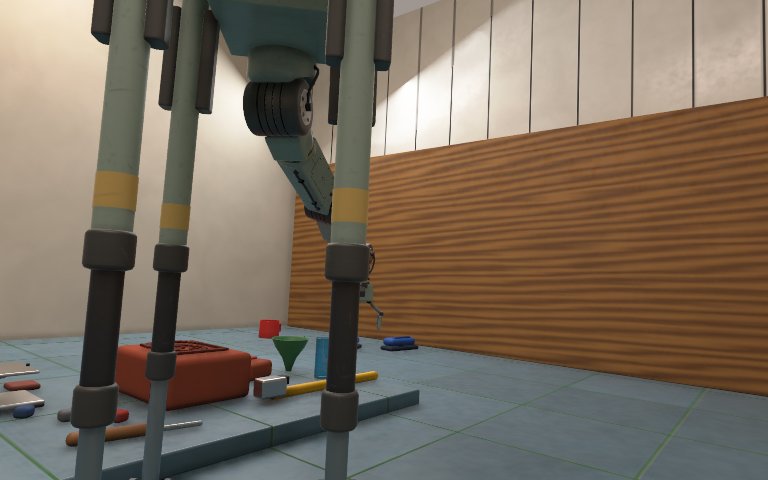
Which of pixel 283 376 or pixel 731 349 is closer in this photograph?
pixel 283 376

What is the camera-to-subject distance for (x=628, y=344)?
2.41 metres

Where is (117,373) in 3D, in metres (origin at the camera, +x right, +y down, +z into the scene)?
(-0.766, 0.384, 1.410)

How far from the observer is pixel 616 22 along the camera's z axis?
270.3 centimetres

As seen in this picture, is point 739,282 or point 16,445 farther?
point 739,282

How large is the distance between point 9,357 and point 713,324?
10.153 ft

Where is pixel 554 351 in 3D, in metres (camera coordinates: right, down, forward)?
(0.913, 0.597, 2.626)

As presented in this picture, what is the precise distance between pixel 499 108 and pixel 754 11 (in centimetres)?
131.0

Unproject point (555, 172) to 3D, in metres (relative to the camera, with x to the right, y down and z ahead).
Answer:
(0.950, -0.374, 2.715)

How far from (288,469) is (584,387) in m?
1.48

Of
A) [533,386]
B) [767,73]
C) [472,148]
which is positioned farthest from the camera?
[472,148]

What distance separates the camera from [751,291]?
212.7cm

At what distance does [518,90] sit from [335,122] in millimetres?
2476

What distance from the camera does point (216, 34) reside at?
0.82m

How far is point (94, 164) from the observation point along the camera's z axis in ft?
9.53

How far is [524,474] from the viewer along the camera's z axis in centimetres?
107.9

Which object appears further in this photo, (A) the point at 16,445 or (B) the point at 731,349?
(B) the point at 731,349

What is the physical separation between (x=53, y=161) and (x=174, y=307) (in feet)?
8.29

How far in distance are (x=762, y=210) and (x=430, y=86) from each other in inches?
82.47

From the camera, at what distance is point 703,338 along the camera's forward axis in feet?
7.28

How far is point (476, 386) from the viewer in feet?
6.51

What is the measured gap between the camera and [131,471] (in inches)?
35.94

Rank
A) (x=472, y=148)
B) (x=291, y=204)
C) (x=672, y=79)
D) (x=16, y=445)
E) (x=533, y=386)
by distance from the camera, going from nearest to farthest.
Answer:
(x=16, y=445), (x=533, y=386), (x=672, y=79), (x=472, y=148), (x=291, y=204)
